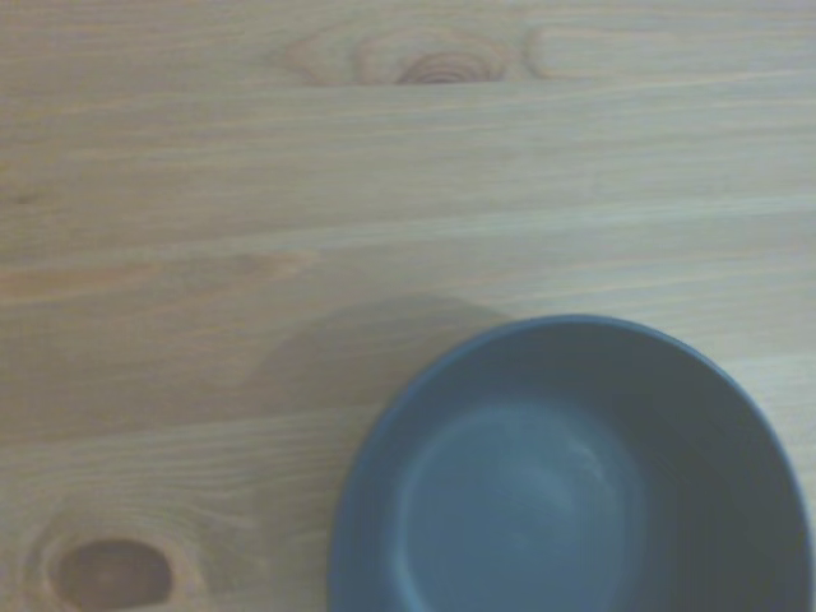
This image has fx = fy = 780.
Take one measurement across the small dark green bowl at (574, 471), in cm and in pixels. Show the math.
Real span ≈ 11.1 cm
Edges: (353, 464), (789, 464)
Apparent span = 789 − 353 = 436 px
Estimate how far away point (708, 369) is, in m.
0.20
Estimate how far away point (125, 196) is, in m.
0.22
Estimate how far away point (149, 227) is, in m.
0.22
